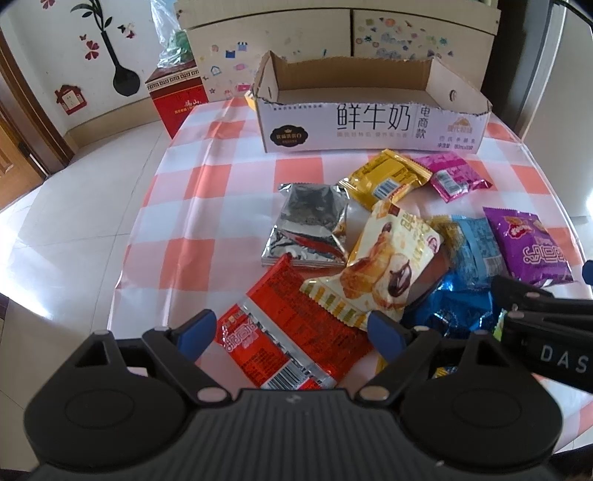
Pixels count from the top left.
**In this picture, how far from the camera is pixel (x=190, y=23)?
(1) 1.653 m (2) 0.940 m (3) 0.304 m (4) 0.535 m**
3

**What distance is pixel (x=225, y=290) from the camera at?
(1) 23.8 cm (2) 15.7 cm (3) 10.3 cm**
1

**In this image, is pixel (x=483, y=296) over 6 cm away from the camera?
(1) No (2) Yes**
2

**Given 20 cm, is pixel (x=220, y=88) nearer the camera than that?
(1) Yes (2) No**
2

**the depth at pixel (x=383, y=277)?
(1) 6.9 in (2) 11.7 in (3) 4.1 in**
1

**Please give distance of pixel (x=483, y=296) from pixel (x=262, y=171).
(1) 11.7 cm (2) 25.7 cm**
2

